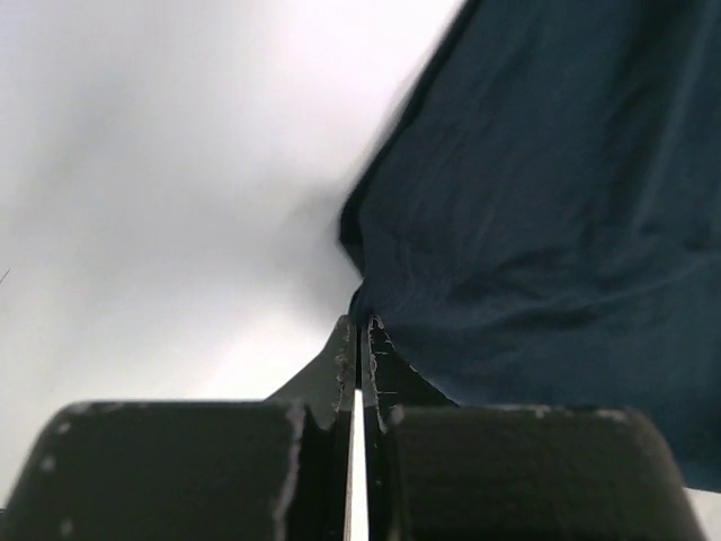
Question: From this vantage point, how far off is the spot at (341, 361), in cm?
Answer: 10.1 centimeters

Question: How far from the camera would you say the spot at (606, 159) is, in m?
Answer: 0.232 meters

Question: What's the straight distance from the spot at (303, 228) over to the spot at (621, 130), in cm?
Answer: 18.1 centimeters

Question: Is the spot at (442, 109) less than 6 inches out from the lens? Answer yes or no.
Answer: no

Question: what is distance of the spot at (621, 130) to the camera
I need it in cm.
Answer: 22.7 centimeters

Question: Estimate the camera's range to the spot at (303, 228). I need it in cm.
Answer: 18.3 centimeters

